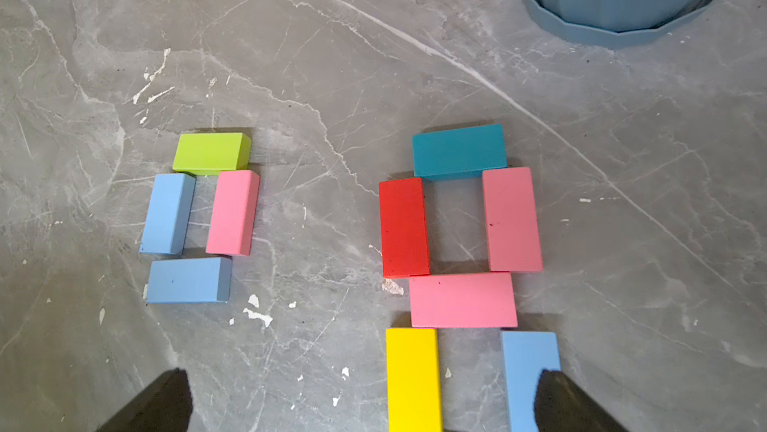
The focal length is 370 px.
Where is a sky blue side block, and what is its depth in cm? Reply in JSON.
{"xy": [175, 185], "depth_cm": 29.3}
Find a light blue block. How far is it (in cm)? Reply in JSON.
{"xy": [182, 280], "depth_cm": 26.7}
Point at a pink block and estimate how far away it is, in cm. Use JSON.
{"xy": [453, 300], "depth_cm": 21.8}
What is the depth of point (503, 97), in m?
0.261
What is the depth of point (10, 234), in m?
0.336
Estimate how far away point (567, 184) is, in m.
0.234
